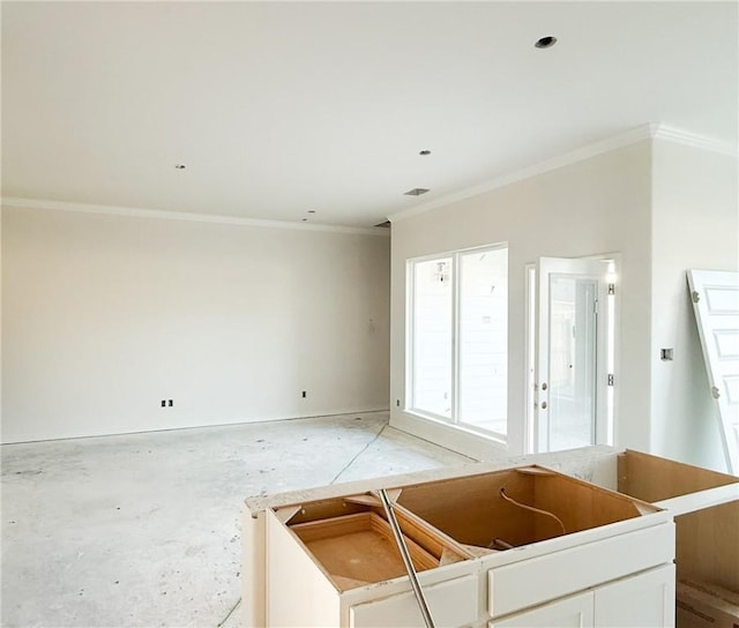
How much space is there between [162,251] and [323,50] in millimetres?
4846

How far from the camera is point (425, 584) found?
1099 mm

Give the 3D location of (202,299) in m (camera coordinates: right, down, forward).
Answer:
(-2.30, -0.20, 6.88)

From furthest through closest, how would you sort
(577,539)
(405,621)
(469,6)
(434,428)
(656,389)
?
(434,428) → (656,389) → (469,6) → (577,539) → (405,621)

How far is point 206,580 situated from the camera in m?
2.88

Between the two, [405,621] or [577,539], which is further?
[577,539]

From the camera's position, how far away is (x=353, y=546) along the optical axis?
1486mm

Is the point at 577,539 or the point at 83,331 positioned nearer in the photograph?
the point at 577,539

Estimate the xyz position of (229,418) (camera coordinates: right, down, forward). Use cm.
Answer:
(-197, 147, 700)

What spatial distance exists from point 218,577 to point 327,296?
5126 mm

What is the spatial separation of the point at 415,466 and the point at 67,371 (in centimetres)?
444

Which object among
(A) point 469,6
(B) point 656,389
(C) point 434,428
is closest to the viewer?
(A) point 469,6

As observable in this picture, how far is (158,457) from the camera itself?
5.35m

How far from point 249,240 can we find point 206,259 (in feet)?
2.20

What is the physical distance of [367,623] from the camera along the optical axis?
1.03m

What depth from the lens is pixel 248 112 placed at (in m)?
3.37

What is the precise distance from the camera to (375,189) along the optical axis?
5434 mm

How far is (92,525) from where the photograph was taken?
3.60 m

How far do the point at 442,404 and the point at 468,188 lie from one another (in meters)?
2.61

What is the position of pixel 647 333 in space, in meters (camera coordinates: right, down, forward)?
(2.02, 0.14, 3.62)

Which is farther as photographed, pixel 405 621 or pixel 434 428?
pixel 434 428

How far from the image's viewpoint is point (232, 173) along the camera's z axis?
190 inches

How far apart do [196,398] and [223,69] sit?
198 inches
